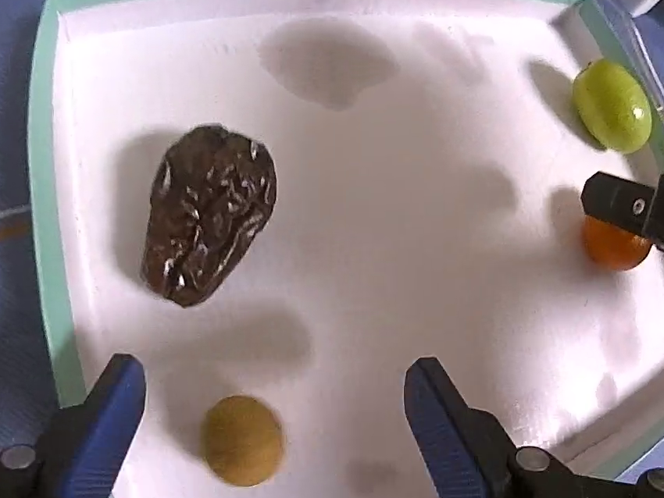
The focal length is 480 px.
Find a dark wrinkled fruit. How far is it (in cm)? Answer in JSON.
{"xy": [212, 197], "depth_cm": 13.5}
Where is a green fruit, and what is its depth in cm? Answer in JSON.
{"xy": [611, 102], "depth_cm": 18.6}
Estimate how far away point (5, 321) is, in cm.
14.3
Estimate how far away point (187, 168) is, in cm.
13.6
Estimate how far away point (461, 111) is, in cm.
19.9
